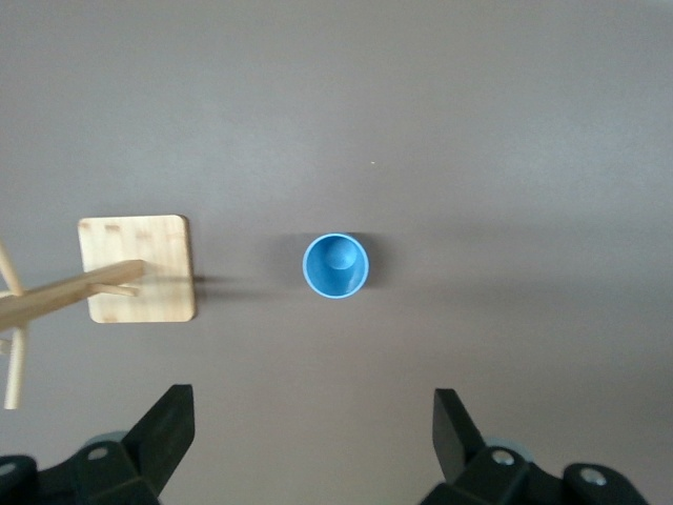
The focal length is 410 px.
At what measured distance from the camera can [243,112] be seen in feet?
1.87

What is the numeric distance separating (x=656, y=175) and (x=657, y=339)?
0.784 ft

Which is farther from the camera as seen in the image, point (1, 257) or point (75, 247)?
point (75, 247)

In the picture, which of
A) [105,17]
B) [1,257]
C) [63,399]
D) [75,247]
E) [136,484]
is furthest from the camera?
[63,399]

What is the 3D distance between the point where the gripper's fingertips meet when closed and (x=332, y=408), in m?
0.50

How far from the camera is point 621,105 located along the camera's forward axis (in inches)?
21.49

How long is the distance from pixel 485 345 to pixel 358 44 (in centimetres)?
46.5

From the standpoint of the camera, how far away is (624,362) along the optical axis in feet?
1.98

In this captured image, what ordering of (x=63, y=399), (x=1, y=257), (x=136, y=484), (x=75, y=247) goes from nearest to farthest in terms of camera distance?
(x=136, y=484) < (x=1, y=257) < (x=75, y=247) < (x=63, y=399)

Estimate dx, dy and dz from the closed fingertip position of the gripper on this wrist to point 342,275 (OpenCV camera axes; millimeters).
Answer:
(14, -36, 420)

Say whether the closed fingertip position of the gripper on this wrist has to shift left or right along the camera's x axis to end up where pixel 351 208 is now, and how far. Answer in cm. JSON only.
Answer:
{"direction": "right", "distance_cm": 2.7}

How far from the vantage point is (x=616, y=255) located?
579 millimetres

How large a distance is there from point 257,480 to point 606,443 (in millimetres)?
552

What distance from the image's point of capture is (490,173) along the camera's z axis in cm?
56.8

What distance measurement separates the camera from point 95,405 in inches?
25.70

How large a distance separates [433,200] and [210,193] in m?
0.32

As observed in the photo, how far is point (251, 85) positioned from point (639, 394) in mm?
728

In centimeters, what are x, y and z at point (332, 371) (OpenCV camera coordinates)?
(-1.1, 17.6, 62.4)

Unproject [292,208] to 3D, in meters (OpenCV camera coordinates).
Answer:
(-0.068, -0.069, 0.588)

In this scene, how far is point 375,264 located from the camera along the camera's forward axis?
0.59 meters

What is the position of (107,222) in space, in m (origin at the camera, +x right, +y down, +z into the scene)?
(-0.340, -0.051, 0.594)

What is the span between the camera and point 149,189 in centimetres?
59.3

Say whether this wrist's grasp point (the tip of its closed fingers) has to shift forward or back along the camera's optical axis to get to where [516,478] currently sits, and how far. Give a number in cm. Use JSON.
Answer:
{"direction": "back", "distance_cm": 6.8}

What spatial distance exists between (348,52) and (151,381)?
0.57 meters

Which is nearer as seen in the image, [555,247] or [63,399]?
[555,247]

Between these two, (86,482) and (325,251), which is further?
(325,251)

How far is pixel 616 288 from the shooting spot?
0.59 m
